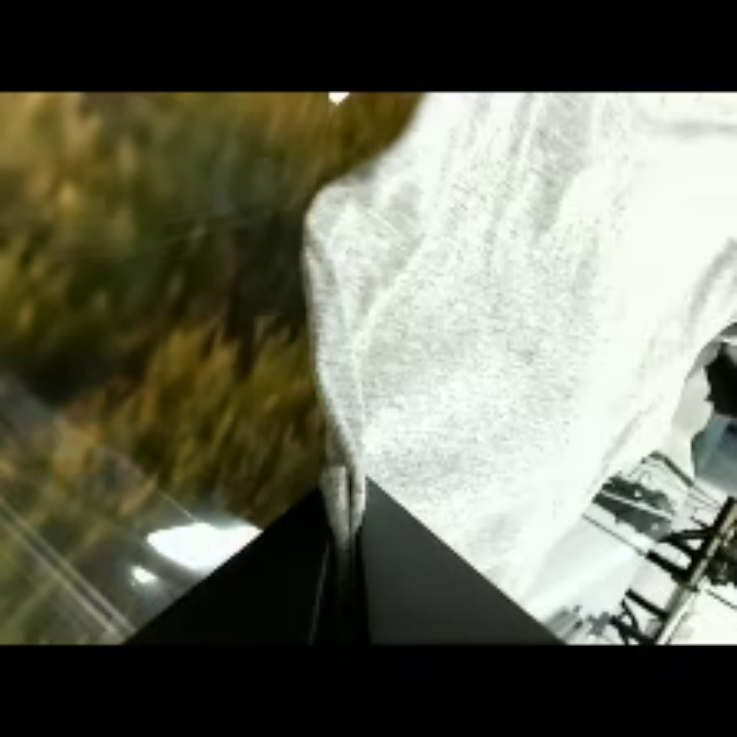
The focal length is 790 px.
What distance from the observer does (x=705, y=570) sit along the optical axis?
2351 millimetres

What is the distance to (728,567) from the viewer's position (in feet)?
7.65
